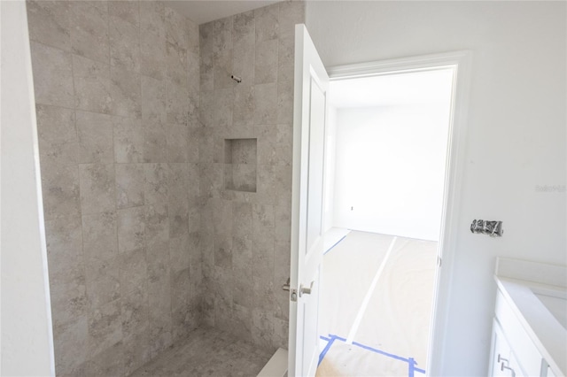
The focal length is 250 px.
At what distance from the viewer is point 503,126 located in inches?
53.0

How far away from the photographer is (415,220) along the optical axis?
5.11 meters

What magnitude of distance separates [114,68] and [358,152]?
190 inches

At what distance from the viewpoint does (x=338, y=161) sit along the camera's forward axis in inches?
228

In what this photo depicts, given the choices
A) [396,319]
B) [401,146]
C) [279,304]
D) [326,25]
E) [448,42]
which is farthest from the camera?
[401,146]

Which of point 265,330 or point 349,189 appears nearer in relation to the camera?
point 265,330

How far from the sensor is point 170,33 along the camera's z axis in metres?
1.88

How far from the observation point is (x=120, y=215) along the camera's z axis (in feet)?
5.39

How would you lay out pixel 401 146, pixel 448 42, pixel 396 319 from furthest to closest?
1. pixel 401 146
2. pixel 396 319
3. pixel 448 42

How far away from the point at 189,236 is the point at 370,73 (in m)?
1.86

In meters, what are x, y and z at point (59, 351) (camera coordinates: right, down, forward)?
(-1.23, 0.90, 1.38)

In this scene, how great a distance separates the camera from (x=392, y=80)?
3342 millimetres

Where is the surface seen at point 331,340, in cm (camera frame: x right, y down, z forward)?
(42, 133, 221)

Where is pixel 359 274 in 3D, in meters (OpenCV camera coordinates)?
(1.05, 1.19, 3.47)

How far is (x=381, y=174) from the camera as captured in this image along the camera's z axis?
17.7 ft

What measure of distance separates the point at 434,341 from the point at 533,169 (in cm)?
114

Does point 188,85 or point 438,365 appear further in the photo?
point 188,85

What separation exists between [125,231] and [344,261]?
312cm

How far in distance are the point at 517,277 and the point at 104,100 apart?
2.56 metres

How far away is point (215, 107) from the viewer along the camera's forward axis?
6.88 ft

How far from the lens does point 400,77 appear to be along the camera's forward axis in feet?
10.5

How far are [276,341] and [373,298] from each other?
1399 millimetres
